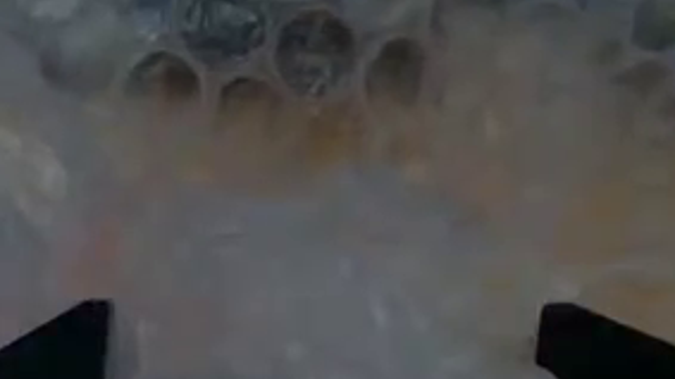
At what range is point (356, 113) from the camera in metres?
0.131

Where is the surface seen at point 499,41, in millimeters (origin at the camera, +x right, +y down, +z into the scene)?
(27, -25, 132)

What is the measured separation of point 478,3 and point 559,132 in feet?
0.083

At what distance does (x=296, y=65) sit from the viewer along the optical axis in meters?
0.130

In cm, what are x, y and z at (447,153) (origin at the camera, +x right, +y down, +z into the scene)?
(1.8, -0.6, 13.0)

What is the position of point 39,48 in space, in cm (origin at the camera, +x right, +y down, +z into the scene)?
(-5.1, -2.4, 12.7)

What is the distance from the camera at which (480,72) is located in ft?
0.434

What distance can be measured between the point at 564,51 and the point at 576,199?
0.025 metres

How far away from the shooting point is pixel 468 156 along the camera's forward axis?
0.130 meters

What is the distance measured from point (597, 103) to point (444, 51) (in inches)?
1.06

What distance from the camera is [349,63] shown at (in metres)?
0.130

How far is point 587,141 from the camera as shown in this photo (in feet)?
0.436

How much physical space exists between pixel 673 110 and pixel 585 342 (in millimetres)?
55

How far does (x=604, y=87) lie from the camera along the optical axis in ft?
0.440

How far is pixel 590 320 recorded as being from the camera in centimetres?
10.0

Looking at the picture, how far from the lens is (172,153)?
0.126 meters
